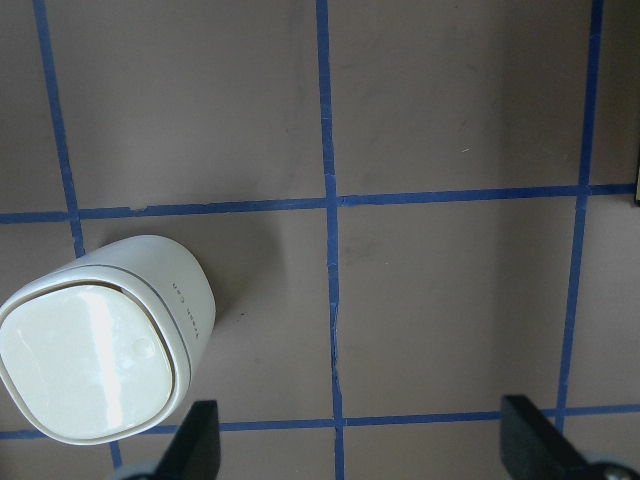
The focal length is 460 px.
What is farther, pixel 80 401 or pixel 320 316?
pixel 320 316

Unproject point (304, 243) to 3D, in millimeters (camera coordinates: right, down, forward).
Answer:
(-21, 6, 443)

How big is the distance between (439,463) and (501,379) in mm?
119

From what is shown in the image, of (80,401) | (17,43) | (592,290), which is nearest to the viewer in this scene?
(80,401)

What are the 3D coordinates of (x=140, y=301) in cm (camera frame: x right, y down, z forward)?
(-12.7, 4.4, 31.6)

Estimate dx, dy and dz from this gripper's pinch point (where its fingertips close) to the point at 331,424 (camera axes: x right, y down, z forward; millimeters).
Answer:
(-5, 141, 334)

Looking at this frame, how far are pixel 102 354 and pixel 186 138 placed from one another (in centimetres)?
19.8

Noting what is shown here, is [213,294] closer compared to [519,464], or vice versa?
[519,464]

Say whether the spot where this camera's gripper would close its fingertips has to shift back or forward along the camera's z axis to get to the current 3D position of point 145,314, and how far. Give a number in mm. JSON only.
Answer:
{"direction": "forward", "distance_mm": 157}

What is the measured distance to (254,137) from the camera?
1.369 feet

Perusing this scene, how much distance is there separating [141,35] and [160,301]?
232 millimetres

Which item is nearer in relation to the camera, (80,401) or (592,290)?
(80,401)

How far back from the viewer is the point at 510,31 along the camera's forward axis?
0.396 metres

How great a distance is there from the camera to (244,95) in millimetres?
408

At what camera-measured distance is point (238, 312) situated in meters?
0.461

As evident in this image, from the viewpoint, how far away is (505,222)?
0.439 metres

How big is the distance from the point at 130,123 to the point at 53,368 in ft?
0.702

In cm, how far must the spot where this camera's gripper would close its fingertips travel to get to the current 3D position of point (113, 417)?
25.4

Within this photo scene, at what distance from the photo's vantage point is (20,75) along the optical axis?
0.400 m

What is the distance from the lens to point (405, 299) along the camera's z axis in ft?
1.504

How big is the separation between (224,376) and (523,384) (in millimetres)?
312

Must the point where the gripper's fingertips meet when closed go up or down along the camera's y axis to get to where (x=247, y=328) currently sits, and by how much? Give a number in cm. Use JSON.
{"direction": "down", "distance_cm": 3.2}

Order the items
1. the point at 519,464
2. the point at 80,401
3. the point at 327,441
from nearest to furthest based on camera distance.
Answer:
the point at 519,464 < the point at 80,401 < the point at 327,441

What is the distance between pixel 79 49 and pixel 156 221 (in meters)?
0.161

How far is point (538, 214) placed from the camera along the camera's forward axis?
0.437 metres

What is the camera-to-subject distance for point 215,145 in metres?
0.419

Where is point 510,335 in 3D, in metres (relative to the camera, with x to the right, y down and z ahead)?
(0.187, 0.100, 0.469)
